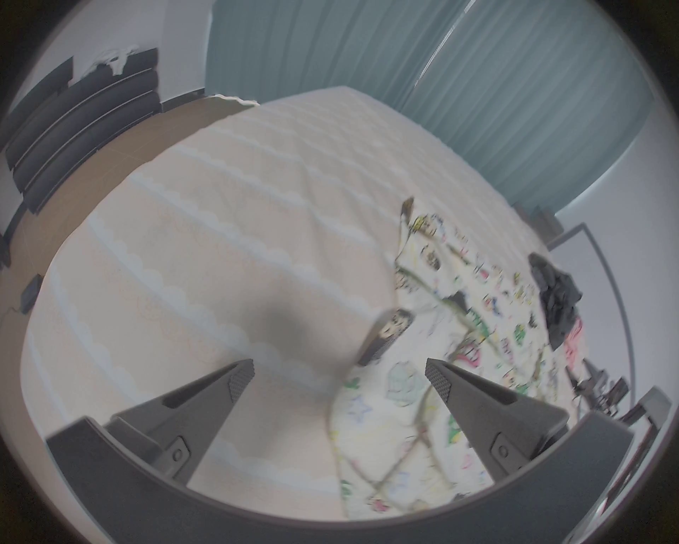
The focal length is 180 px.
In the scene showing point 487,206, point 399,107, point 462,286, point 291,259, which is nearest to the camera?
point 291,259

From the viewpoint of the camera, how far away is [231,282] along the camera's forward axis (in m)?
0.14

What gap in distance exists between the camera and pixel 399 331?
15.4cm

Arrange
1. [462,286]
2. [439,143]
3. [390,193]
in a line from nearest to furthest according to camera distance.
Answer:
1. [462,286]
2. [390,193]
3. [439,143]

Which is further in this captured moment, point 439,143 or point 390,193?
point 439,143

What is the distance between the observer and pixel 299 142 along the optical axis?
0.27 m

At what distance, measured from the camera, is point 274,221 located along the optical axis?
0.589 ft

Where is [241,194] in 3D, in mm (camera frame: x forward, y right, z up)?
(180, -108, 85)

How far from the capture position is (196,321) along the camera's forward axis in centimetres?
11.3

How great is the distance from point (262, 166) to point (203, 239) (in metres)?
0.13

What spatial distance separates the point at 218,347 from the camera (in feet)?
0.37

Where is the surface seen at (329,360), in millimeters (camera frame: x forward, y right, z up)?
(137, -8, -71)

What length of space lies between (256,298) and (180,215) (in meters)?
0.12

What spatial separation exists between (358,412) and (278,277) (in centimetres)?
13.0

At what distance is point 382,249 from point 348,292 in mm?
75

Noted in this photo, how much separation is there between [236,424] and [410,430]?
5.58 inches

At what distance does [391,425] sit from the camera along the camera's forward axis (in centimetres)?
12.2

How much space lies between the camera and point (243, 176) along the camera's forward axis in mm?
194

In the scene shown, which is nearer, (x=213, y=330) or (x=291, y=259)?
(x=213, y=330)

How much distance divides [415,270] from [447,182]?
41.4 centimetres

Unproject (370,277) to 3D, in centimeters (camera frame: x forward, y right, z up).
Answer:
(18.9, 3.3, -0.7)

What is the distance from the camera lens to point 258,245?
16.1 cm

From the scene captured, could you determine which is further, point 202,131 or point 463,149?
point 463,149
